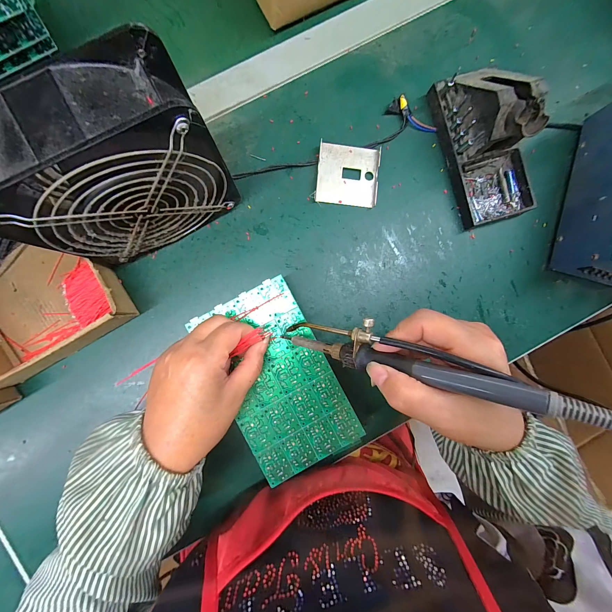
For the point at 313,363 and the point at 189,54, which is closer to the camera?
the point at 313,363

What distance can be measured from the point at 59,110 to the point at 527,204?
0.418 meters

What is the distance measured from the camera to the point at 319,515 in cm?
22.9

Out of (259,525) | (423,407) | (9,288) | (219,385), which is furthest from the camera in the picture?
(9,288)

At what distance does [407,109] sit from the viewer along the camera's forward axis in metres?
0.305

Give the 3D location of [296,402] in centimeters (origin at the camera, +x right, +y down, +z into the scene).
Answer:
(-0.9, 9.3, 25.9)

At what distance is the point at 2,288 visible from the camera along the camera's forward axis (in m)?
0.283

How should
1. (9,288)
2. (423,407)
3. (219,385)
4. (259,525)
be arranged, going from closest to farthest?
(423,407)
(219,385)
(259,525)
(9,288)

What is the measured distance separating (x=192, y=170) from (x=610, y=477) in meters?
1.189

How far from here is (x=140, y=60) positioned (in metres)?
0.163

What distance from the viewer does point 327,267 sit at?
0.996 feet

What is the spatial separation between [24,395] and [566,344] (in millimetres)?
1121

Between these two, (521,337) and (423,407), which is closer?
(423,407)

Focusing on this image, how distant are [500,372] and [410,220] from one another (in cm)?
21.0

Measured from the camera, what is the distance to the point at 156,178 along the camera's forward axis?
18.6cm

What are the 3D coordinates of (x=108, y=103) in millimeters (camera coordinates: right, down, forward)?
(-112, -115, 152)

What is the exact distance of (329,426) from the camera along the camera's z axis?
10.22 inches

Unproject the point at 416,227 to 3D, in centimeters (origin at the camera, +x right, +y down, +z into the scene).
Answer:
(12.8, -9.0, 30.9)

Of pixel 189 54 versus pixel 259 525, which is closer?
pixel 259 525

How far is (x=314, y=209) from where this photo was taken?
30.2 centimetres

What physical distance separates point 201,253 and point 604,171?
1.425ft

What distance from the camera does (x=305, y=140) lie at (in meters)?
0.303

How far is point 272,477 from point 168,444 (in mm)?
118
